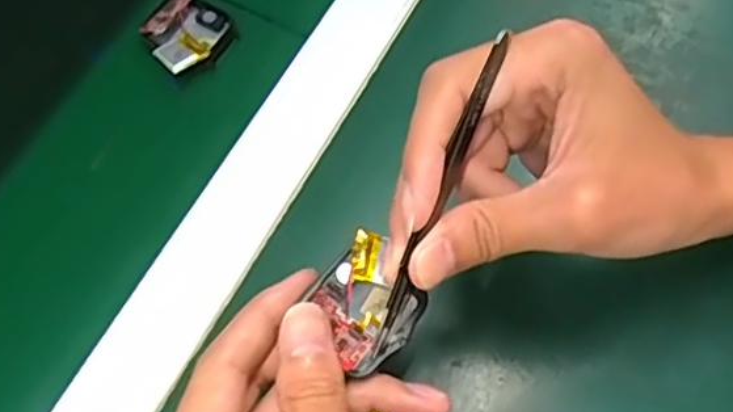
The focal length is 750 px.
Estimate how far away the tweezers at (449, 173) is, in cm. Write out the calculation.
Edges: (507, 29), (374, 356)
Actual size across the view ~ 11.7 cm
Size in the image = sqrt((507 - 374)**2 + (356 - 29)**2) = 353 px
Distance from the camera = focal length * actual size / size in the image = 750 * 11.7 / 353 = 24.9 cm
